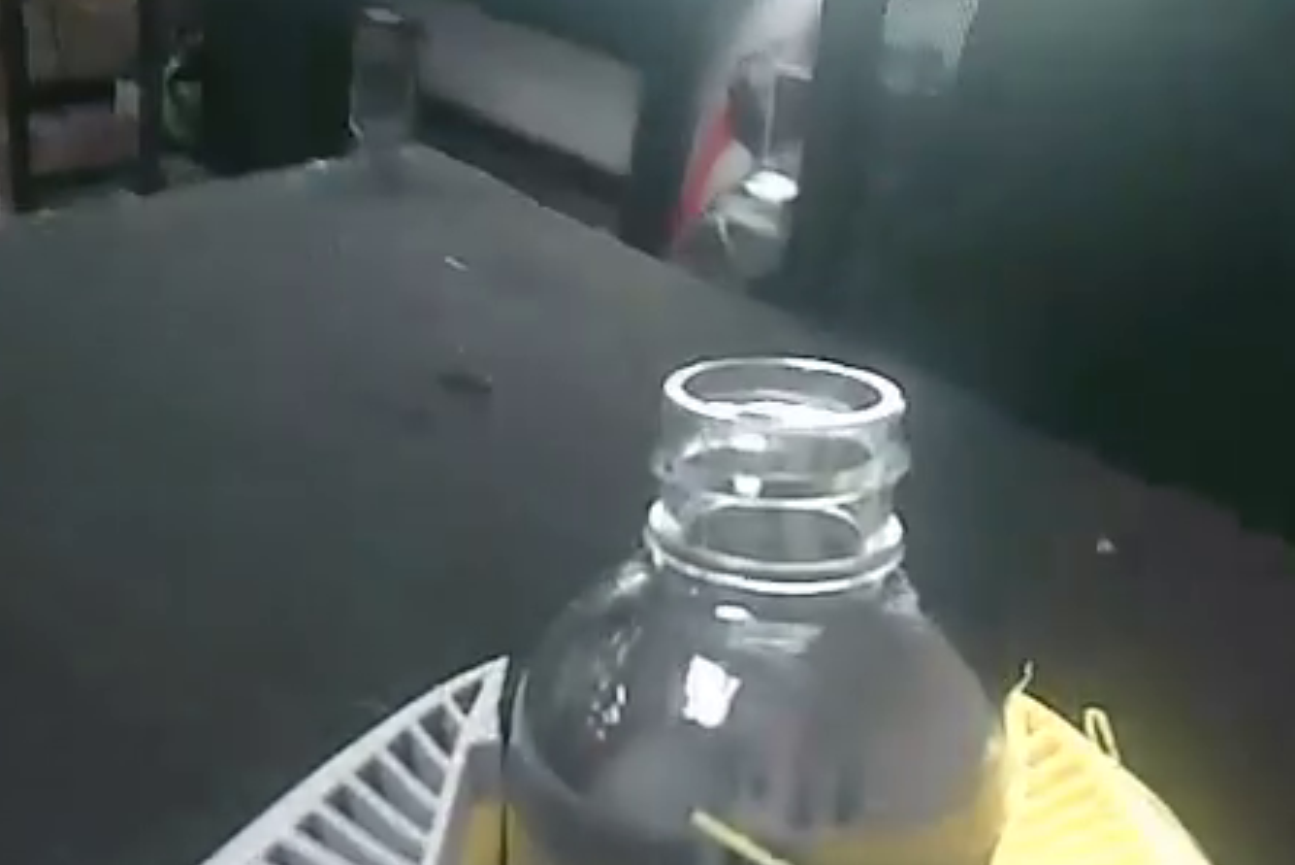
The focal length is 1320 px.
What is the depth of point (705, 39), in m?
1.973
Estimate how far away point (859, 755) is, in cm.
10.3
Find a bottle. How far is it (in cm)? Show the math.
Pixel: (755, 677)
Opposite edges: (507, 771), (996, 771)
Apparent size = 996 - 507 = 489 px
Actual size ~ 4.1 cm
Depth = focal length * actual size / apparent size = 1320 * 4.1 / 489 = 11.1 cm
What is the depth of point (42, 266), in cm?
40.7
